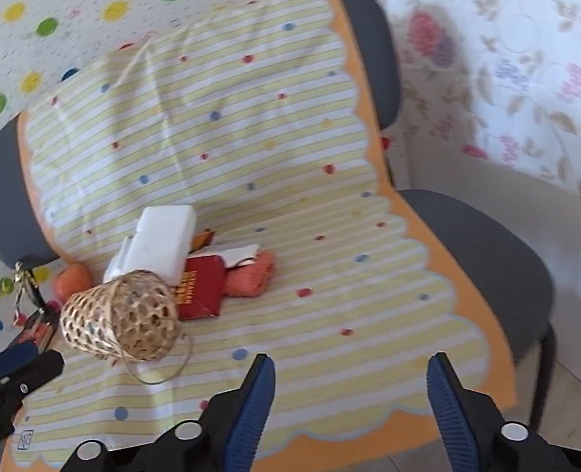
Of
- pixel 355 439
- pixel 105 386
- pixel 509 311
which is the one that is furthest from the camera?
pixel 105 386

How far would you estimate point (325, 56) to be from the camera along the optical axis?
18.74 inches

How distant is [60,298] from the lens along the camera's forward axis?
51.4cm

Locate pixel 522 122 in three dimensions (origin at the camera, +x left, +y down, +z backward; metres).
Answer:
(-0.406, -0.221, -0.517)

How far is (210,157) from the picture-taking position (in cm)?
50.3

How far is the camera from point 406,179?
96.0cm

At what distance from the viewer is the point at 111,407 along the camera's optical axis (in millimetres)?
286

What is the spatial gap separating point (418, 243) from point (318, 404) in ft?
0.717

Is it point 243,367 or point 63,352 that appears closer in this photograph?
point 243,367

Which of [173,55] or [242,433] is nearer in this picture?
[242,433]

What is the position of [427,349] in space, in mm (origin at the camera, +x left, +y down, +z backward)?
(-109, 91, -257)

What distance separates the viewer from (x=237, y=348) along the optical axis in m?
0.321

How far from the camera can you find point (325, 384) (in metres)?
0.261

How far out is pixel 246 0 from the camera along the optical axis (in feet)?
2.055

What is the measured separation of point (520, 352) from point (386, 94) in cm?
40.9

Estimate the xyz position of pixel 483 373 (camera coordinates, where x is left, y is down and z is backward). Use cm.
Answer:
(-14.9, 10.7, -23.1)

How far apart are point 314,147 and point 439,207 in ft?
0.673

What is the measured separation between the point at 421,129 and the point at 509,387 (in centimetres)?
72.4

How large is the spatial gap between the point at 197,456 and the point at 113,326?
254mm

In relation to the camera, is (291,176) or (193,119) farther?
(291,176)

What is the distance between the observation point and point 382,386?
24.6cm

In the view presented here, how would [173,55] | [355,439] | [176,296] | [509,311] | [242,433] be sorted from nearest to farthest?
[242,433] < [355,439] < [509,311] < [176,296] < [173,55]

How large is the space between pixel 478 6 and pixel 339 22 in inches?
11.12
